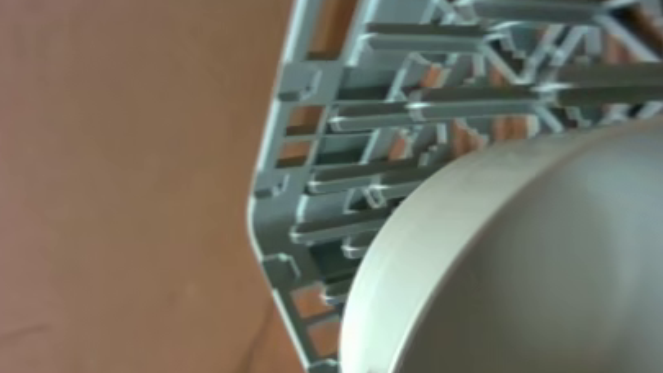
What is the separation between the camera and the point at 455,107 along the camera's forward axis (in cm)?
24.4

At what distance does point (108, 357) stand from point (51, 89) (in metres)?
0.394

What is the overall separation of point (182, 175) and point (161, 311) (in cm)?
22.1

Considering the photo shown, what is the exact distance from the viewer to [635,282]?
139 millimetres

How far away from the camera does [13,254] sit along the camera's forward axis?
45.6cm

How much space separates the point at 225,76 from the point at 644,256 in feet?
1.101

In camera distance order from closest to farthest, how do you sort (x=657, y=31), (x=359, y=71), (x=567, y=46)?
(x=657, y=31) → (x=567, y=46) → (x=359, y=71)

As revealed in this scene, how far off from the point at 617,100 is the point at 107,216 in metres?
0.411

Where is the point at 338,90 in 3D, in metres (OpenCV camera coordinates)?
(0.005, -0.064, 0.365)

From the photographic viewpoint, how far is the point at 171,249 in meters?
0.541

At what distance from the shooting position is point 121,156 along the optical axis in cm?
42.9

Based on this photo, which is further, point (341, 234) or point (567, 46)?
point (341, 234)

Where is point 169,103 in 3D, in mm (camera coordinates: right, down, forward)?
(-120, -61, 410)

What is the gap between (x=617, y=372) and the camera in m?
0.143

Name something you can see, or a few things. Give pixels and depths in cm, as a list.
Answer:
- white bowl (593, 323): 14.4 cm
- grey dish rack (411, 43): 27.8 cm

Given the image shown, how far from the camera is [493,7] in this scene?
21.1 centimetres

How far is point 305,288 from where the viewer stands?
0.412m

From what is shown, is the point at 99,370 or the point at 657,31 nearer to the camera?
the point at 657,31
